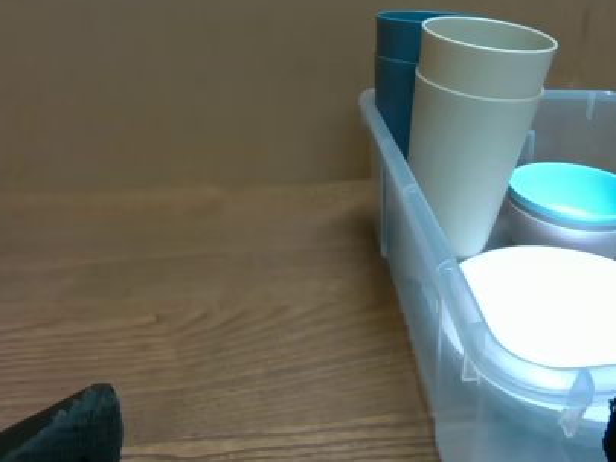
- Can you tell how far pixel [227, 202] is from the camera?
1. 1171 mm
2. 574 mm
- 2.
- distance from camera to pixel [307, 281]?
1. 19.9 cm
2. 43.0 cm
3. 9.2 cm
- 2.
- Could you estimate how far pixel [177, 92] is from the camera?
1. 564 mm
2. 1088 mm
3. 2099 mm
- 1.
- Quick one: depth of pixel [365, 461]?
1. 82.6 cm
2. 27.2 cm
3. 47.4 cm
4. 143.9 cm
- 2.
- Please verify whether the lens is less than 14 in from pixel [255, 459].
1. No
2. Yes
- 2.
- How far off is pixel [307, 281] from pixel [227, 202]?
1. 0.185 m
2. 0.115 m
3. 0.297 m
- 1.
